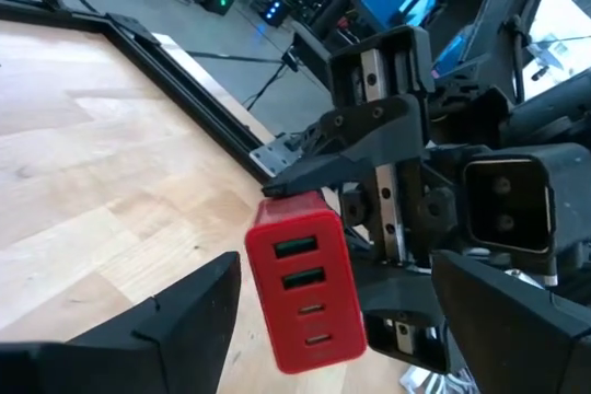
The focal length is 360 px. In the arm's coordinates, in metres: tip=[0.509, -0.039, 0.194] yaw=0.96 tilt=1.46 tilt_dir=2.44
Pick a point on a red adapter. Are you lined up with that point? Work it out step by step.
Red adapter: at (296, 242)
Where the gripper would land if it went straight down: below the image
Offset right in the image ≈ -0.017 m
Offset up in the image ≈ -0.006 m (as if seen from straight overhead; perspective puts the point's pixel above the landing spot)
Image right, in the arm's axes = (cos(yaw), sin(yaw)) = (cos(0.96), sin(0.96)) = (0.574, 0.819)
Image up, in the arm's axes = (-sin(yaw), cos(yaw)) = (-0.819, 0.574)
Move = offset right * image right + offset up * image up = -0.017 * (0.574, 0.819) + (-0.006) * (-0.819, 0.574) = (-0.005, -0.017) m
Target = tip + move = (0.509, -0.039) + (-0.005, -0.017) = (0.504, -0.056) m
Length of the move = sqrt((-0.005)^2 + (-0.017)^2) = 0.018 m
Lined up (within 0.02 m)? 0.018 < 0.02, so yes
